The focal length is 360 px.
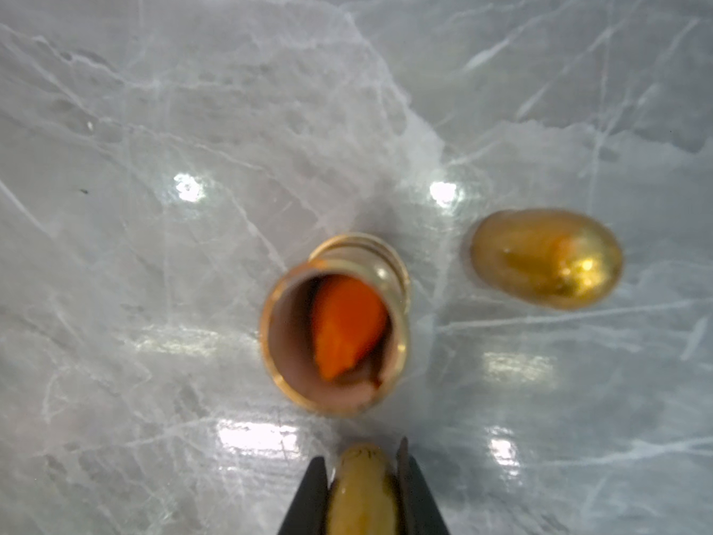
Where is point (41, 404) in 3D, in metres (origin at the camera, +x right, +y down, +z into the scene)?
(-0.097, 0.039, 0.112)

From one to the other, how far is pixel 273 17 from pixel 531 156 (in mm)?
73

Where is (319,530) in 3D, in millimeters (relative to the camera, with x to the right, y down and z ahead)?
(-7, 50, 73)

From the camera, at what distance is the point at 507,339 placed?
0.095m

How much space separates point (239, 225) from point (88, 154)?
0.046 m

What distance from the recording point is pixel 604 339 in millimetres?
93

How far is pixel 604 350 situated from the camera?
9.3 centimetres

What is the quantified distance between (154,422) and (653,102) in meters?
0.157

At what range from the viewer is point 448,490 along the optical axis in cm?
10.2

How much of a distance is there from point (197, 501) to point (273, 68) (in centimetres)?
11.9

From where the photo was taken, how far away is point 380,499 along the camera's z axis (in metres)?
0.081

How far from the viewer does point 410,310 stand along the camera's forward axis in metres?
0.097

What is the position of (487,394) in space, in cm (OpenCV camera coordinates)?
(3.6, 3.3, 9.8)

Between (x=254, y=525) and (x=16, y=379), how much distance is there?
0.275ft

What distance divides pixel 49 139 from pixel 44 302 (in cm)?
4.4

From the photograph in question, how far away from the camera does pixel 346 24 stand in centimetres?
9.1

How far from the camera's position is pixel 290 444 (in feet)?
0.344

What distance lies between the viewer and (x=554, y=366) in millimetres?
95
